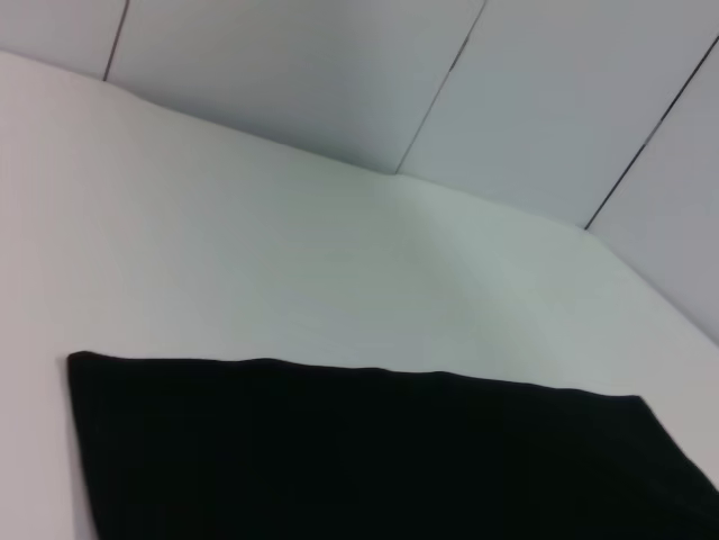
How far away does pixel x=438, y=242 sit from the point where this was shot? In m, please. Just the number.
0.779
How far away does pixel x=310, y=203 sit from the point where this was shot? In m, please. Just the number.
0.714
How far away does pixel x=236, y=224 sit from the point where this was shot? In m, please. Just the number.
0.601
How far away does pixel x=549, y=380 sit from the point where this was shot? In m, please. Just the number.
0.620
